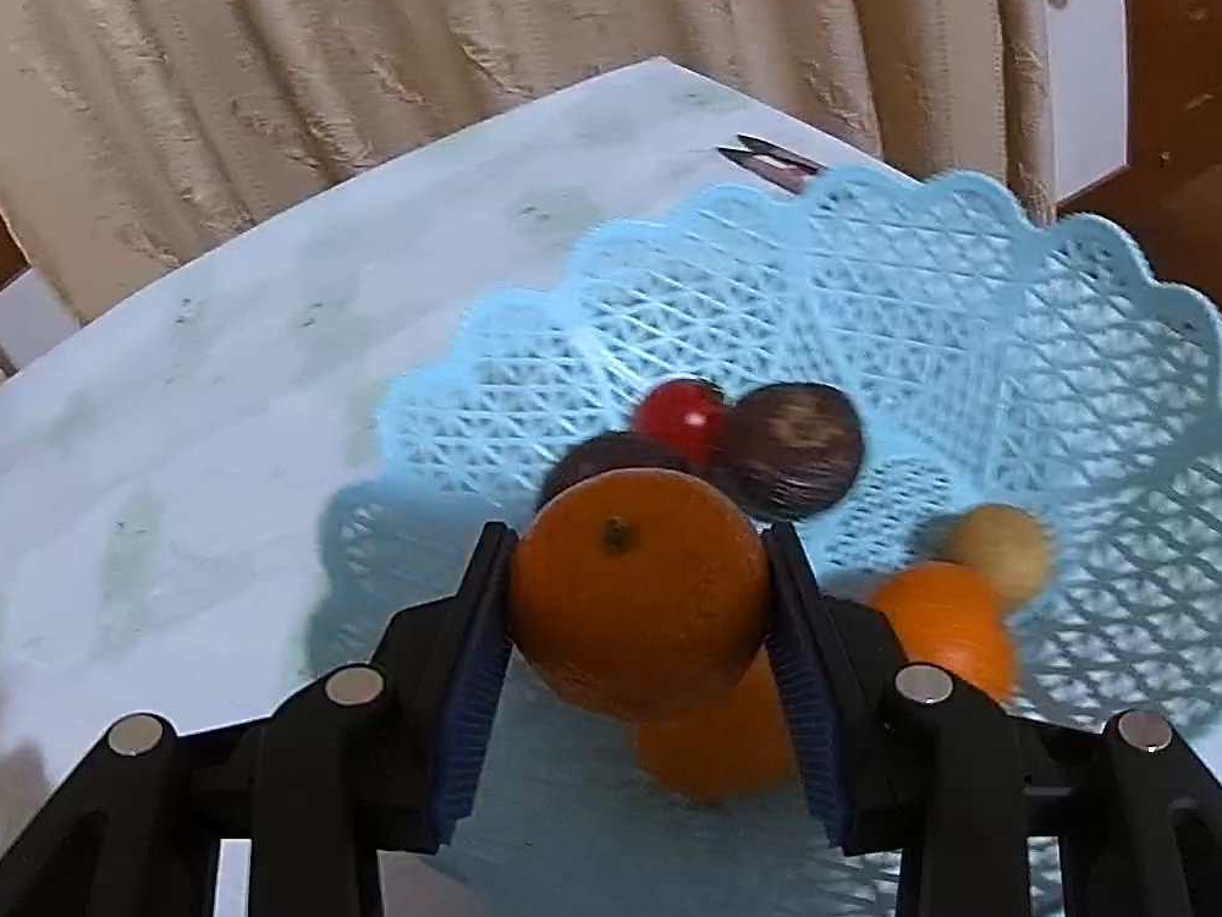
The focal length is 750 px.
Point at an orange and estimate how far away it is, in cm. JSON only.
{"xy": [637, 578], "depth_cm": 9.8}
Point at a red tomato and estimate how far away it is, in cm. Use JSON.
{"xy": [684, 412], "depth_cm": 20.6}
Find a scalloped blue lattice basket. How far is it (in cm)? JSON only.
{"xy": [1009, 357], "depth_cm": 18.9}
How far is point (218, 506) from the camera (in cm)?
28.2
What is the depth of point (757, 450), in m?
0.185
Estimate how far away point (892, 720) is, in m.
0.072
